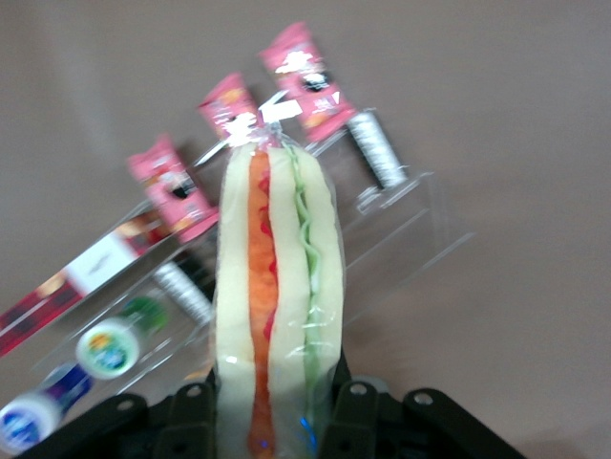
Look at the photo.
distance from the sandwich at 276,316 to pixel 490,117 is roughly 17.5 inches
The depth of pixel 171,331 is 20.4 inches.
The camera is separated from pixel 558,29 by 17.5 inches.
The distance between the camera and the sandwich at 276,316 comes out to 5.5 inches.
The depth of pixel 459,426 is 3.5 inches.
The range offset of pixel 372,66 beyond pixel 408,423 is 14.3 inches.
The distance between the lens and pixel 490,117 is 18.4 inches.
